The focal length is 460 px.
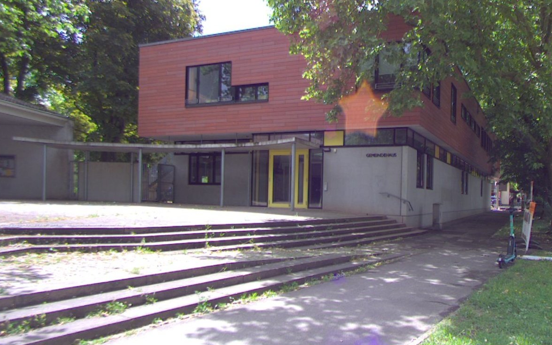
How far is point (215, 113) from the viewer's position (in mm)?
21829

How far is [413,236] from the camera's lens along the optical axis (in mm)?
15046

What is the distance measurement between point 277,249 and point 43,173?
62.3 ft

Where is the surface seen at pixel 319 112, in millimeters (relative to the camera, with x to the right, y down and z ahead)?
(1820, -2393, 19211)

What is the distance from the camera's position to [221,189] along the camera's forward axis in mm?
20827

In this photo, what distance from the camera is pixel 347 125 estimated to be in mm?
18486

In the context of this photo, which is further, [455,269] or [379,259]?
[379,259]

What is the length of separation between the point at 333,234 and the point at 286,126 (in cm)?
804

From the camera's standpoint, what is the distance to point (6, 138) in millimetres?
25013

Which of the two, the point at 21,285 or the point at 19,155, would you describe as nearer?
the point at 21,285

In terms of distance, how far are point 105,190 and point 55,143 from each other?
338cm

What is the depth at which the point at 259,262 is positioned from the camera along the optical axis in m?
7.57

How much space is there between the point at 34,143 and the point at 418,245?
18.4 meters

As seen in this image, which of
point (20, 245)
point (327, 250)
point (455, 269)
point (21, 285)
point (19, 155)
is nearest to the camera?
point (21, 285)

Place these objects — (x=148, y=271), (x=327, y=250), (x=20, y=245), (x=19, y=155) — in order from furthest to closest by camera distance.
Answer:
(x=19, y=155) > (x=327, y=250) > (x=20, y=245) > (x=148, y=271)

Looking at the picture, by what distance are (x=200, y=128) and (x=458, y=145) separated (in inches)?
541

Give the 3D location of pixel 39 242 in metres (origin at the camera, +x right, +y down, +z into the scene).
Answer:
(-3.77, 1.10, 7.94)

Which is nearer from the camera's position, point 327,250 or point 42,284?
point 42,284

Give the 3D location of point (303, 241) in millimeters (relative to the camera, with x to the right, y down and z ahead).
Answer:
(667, 1576, 10998)

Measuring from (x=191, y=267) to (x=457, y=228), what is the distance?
15916mm

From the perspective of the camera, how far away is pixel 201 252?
8.40 meters

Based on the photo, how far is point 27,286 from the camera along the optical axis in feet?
16.7

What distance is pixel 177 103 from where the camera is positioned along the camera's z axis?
75.6ft
